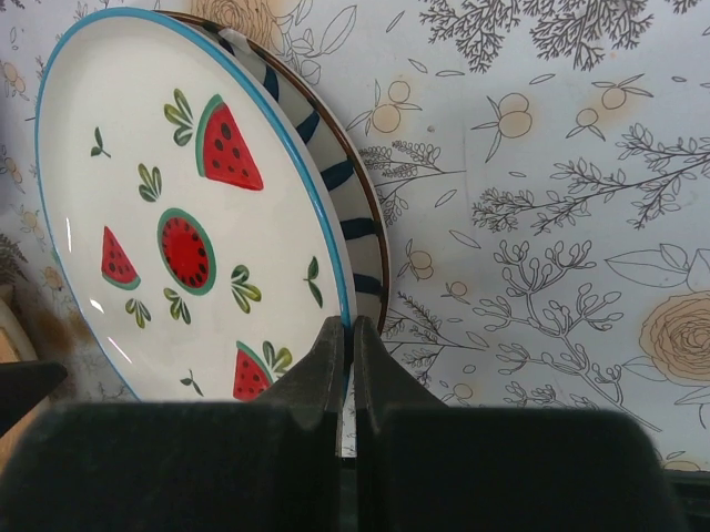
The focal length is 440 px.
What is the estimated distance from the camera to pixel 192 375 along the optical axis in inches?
9.32

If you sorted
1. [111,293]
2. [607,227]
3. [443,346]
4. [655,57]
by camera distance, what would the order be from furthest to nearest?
[111,293]
[443,346]
[607,227]
[655,57]

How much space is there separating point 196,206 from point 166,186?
0.065 feet

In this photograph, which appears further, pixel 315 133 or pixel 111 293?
pixel 111 293

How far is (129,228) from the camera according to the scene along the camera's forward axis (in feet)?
0.735

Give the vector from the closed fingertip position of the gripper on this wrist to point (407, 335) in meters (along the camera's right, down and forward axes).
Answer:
(0.026, 0.012, 0.059)

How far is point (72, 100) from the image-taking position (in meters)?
0.196

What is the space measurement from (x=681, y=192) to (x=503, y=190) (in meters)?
0.056

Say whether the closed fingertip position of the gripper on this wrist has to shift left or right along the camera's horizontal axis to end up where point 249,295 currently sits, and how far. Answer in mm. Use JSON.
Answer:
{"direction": "left", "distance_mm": 46}

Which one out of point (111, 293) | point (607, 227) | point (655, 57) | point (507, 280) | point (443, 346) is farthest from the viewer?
point (111, 293)

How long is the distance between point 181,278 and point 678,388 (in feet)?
0.733

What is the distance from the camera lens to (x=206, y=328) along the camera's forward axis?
0.726 feet

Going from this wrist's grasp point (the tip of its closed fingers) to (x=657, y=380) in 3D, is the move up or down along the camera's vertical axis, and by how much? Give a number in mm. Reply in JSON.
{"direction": "down", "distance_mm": 24}

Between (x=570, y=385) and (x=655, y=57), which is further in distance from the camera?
(x=570, y=385)

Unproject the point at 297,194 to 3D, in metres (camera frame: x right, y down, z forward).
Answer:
(-0.021, -0.028, 0.158)

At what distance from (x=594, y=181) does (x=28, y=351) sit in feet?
1.210

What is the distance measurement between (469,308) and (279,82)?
0.386 ft

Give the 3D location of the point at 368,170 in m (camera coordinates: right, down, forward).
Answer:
(0.006, -0.042, 0.180)

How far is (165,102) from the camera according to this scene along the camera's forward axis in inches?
6.93

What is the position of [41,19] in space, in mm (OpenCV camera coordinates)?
(-156, -125, 215)

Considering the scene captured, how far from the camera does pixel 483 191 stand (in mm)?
166

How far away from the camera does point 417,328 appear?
204 millimetres

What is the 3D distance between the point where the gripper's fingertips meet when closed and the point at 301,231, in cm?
4.2

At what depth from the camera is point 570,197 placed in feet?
0.508

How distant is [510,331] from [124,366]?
217 mm

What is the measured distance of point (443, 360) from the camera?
0.676 ft

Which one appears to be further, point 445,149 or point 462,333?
point 462,333
